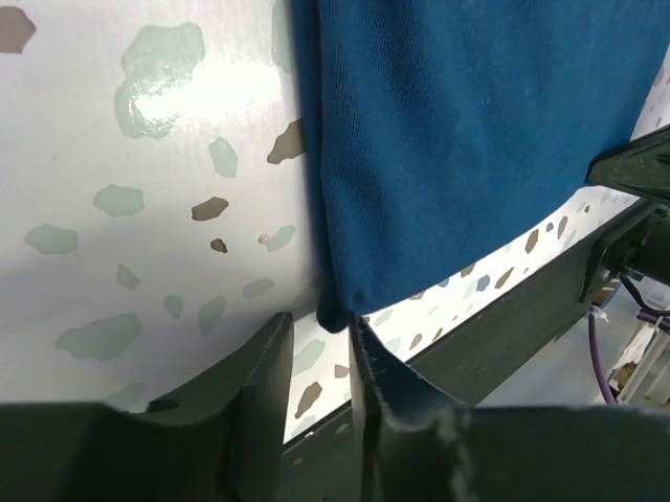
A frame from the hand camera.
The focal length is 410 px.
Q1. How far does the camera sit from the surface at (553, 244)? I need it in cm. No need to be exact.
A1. 29

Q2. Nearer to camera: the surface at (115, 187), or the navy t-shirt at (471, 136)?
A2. surface at (115, 187)

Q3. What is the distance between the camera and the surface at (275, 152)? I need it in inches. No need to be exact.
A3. 5

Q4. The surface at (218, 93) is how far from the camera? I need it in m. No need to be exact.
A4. 0.10

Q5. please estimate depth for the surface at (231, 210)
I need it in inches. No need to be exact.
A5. 5

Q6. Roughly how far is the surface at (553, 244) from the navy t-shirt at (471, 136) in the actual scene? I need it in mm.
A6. 171

